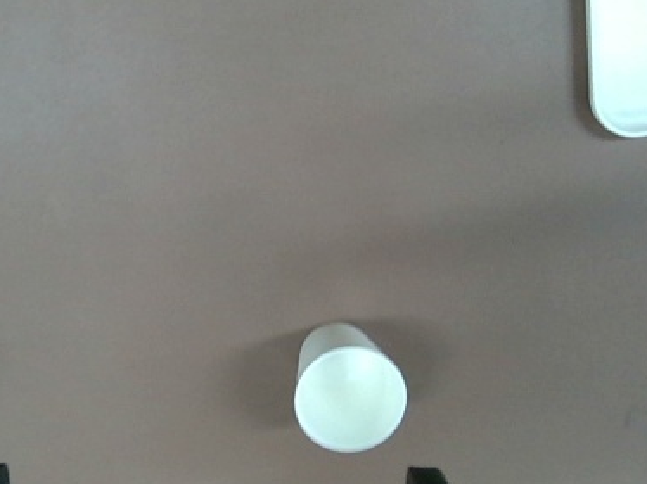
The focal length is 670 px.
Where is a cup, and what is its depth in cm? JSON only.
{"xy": [350, 396], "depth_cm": 46.1}
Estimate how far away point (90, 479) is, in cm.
56.8
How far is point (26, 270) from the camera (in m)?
0.528
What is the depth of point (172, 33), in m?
0.487
